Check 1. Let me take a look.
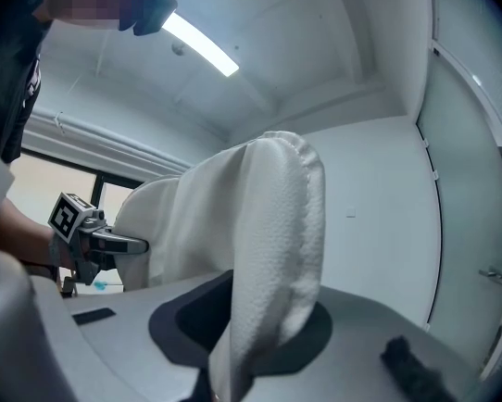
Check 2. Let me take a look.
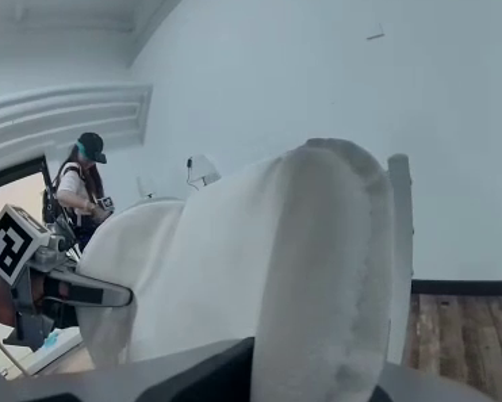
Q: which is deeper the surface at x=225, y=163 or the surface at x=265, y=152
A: the surface at x=225, y=163
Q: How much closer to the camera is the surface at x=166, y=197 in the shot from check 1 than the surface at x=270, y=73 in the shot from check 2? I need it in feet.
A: 3.2 feet
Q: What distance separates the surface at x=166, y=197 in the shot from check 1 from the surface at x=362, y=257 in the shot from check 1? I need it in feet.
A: 5.3 feet
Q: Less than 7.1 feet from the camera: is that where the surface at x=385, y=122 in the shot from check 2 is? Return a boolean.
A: true
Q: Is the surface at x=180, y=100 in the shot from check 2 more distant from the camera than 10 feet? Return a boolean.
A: false
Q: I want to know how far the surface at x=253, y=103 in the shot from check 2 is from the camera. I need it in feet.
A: 4.4 feet
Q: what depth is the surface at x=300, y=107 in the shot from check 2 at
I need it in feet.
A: 3.8 feet
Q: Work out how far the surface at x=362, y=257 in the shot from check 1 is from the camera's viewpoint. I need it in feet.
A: 3.7 feet
